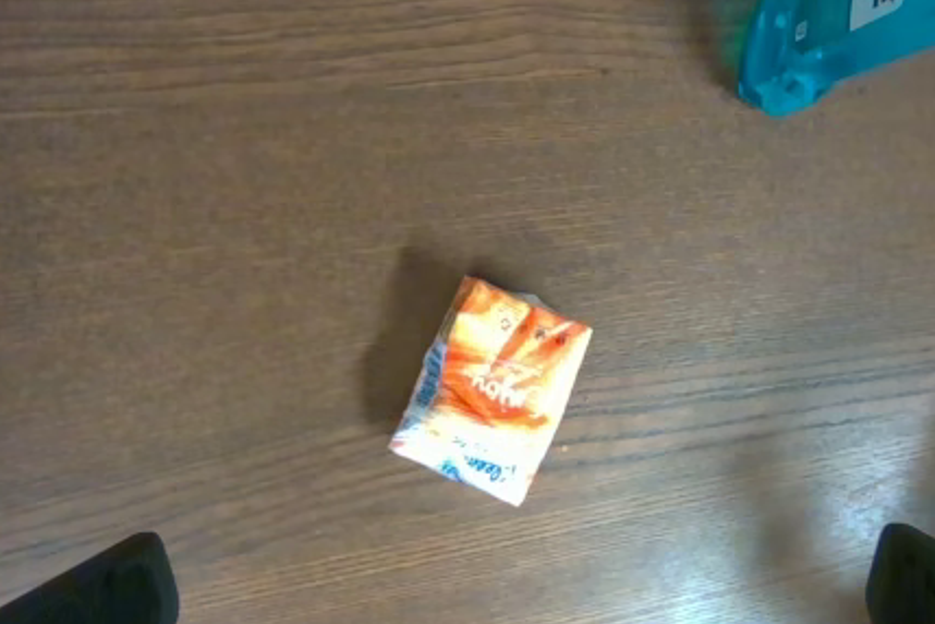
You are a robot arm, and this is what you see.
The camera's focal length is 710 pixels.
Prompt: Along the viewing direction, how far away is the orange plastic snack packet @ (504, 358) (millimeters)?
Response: 251 mm.

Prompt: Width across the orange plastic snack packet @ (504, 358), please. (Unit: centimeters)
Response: 5.4 cm.

